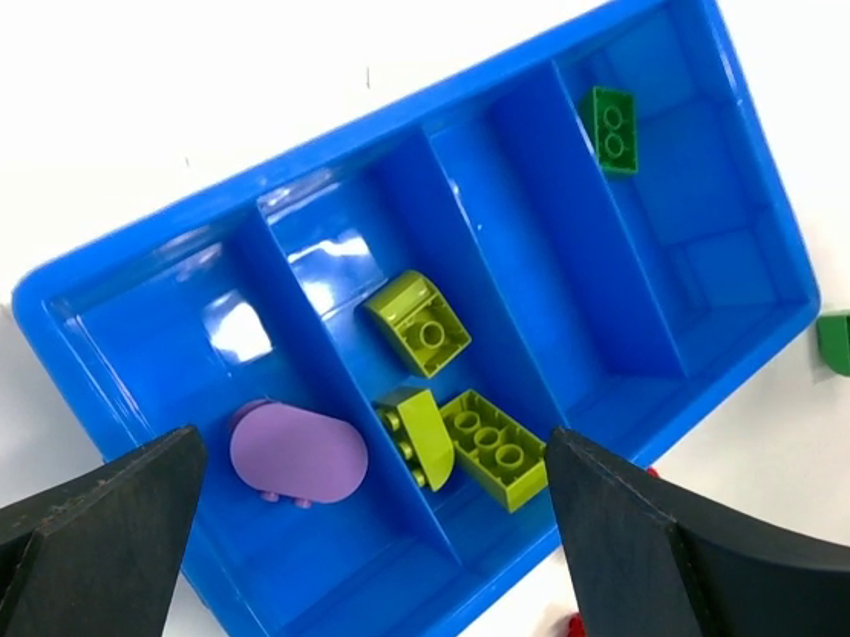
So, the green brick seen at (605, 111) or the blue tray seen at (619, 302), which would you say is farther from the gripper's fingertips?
The green brick.

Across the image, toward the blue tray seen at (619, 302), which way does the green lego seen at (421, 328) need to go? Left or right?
Right.

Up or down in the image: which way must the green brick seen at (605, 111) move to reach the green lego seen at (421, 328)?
Down.

